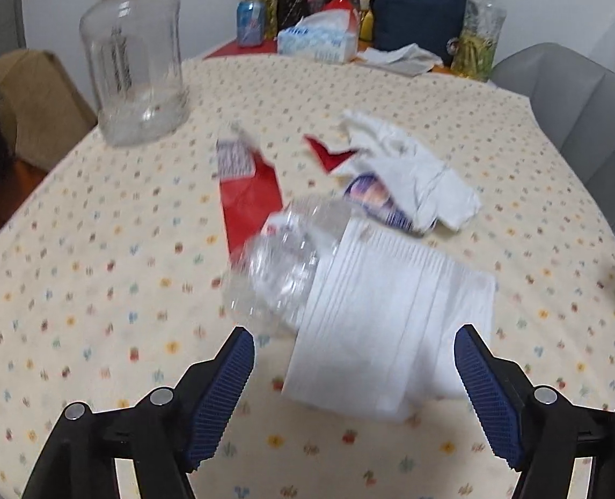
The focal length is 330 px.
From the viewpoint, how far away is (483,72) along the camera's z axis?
54.8cm

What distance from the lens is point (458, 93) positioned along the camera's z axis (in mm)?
489

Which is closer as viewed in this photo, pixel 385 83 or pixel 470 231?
pixel 470 231

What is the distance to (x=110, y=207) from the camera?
26.3cm

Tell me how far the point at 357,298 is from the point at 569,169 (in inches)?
16.46

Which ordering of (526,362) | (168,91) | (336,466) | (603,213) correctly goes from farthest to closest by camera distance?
(603,213), (168,91), (526,362), (336,466)

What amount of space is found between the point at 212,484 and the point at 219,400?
8.8 centimetres

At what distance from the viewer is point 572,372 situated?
6.24 inches

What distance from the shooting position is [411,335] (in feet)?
0.48

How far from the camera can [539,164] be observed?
341mm

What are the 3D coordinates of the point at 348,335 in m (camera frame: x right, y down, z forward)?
(0.018, 0.040, 0.149)

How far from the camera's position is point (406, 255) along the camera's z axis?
0.16 metres

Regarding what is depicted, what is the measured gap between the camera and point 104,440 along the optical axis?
0.201 feet

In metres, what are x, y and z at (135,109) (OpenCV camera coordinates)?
(-0.201, -0.155, 0.315)

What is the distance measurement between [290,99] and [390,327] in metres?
0.36

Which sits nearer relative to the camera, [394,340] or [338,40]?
[394,340]

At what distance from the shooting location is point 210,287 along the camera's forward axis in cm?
20.9

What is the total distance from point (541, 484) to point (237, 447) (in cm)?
14.2

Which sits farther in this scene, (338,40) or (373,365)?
(338,40)

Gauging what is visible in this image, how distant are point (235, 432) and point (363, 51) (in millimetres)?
749

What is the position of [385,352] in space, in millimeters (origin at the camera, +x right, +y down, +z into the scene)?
(36, 49, 146)

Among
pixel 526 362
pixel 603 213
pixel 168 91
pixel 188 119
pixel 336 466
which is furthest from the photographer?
pixel 603 213

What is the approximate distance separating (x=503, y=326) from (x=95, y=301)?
28.2 centimetres
